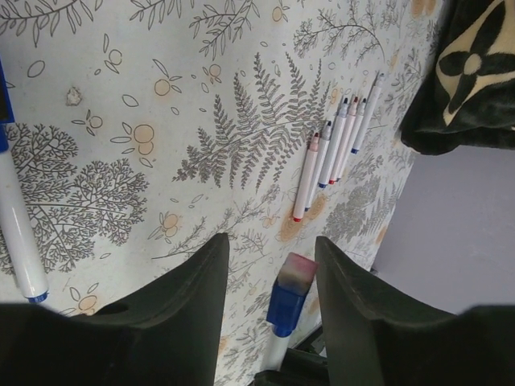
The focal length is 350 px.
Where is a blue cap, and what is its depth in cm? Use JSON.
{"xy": [287, 301], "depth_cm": 12.3}
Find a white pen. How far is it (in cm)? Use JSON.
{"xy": [375, 92], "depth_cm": 35.3}
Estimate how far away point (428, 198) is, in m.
0.68
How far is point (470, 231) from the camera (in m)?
0.64
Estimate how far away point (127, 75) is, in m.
0.15
